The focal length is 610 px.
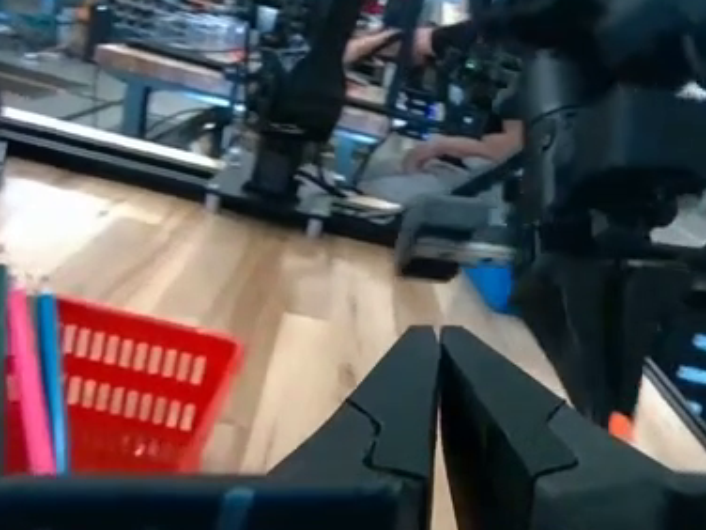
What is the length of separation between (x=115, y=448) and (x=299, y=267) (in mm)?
275

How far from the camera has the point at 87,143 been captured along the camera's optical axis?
679 millimetres

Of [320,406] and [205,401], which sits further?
[320,406]

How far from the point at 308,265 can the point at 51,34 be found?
18.426ft

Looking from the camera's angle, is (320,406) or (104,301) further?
(104,301)

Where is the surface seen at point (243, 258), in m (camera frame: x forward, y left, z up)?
(0.536, 0.094, 0.006)

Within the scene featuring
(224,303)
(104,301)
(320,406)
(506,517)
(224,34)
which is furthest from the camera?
(224,34)

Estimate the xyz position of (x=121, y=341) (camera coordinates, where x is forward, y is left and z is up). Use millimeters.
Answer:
(299, 110, -36)

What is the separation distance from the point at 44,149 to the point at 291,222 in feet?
0.859

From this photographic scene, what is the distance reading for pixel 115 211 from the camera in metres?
0.566

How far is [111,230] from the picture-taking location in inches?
20.66

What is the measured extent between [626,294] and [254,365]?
0.744ft

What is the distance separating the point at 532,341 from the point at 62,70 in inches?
212.39

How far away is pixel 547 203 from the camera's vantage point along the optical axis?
283 millimetres

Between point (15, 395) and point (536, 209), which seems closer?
point (15, 395)

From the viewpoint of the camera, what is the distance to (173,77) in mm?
1607

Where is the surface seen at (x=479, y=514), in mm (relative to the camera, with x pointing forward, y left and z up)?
(77, -16, -32)

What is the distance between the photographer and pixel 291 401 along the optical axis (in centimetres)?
36.3

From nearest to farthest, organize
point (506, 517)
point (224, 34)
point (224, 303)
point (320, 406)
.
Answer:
point (506, 517) → point (320, 406) → point (224, 303) → point (224, 34)

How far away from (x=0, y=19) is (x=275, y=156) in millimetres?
5551

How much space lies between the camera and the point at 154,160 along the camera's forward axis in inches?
26.84

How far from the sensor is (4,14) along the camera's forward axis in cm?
505.7

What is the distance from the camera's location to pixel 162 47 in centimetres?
172.0
